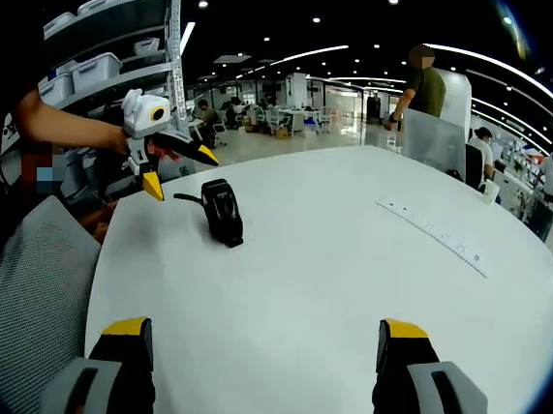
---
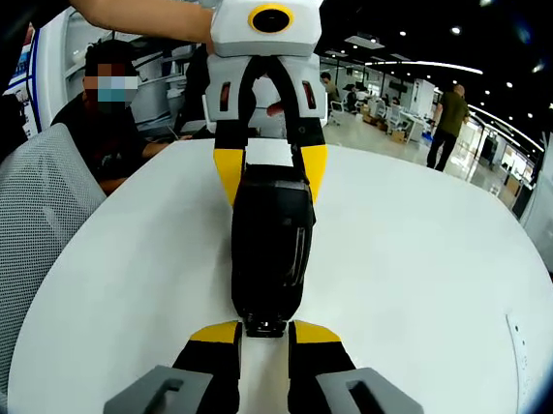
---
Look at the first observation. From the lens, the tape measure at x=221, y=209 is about 0.295 m away.
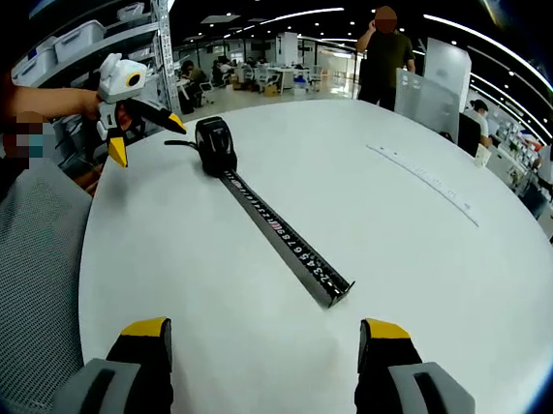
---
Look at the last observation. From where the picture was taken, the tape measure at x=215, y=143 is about 0.285 m away.
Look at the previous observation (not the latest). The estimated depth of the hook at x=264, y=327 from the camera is 0.116 m.
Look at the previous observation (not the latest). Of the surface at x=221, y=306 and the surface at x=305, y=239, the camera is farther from the surface at x=221, y=306.
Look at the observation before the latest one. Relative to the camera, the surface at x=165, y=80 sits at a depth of 0.996 m.
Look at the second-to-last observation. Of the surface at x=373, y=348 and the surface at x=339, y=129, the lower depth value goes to the surface at x=373, y=348.
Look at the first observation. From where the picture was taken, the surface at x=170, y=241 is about 0.321 m away.
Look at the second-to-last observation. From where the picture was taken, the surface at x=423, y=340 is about 0.111 m away.
